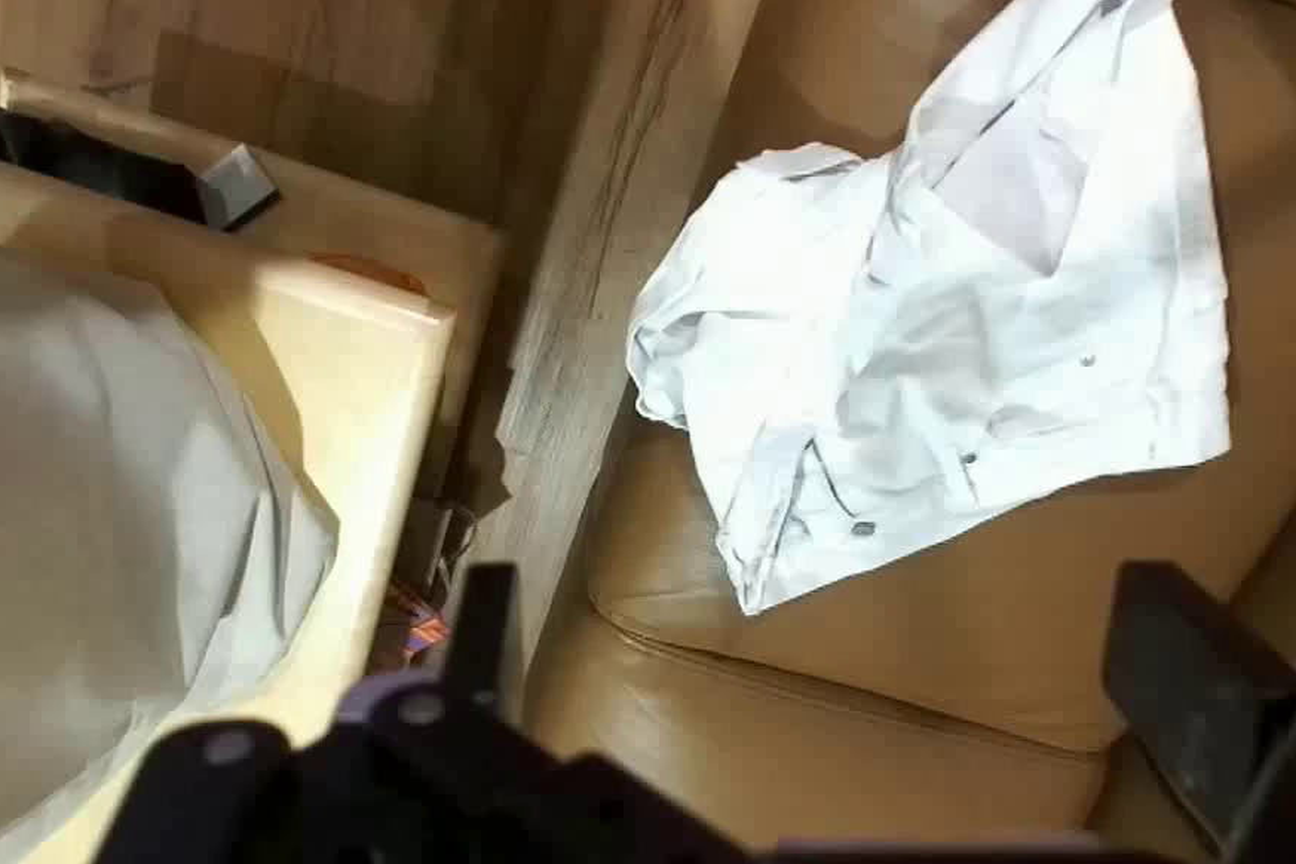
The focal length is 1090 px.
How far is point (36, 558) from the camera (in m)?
0.623
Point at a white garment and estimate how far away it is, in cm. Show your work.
Location: (931, 313)
Endpoints: (635, 380), (1210, 185)
Size in pixels = √((1210 - 635)² + (380 - 185)²) = 607 px
Real size ≈ 39.3 cm
Distance = focal length · real size / size in pixels = 1090 · 39.3 / 607 = 70.6 cm
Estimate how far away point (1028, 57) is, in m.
0.659
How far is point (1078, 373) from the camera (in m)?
0.742
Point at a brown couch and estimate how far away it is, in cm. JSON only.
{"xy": [879, 714], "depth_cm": 94.4}
